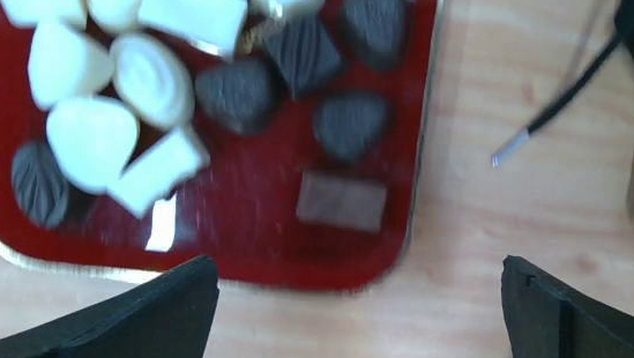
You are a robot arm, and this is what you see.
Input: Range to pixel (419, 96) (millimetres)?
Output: Approximately 194 mm.
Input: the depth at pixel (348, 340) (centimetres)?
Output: Depth: 22.0 cm.
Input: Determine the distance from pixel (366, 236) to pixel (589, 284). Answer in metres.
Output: Roughly 0.108 m.
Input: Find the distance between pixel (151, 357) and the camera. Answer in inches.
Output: Estimated at 4.3 in.
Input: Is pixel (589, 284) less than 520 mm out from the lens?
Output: yes
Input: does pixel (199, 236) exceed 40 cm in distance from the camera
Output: no
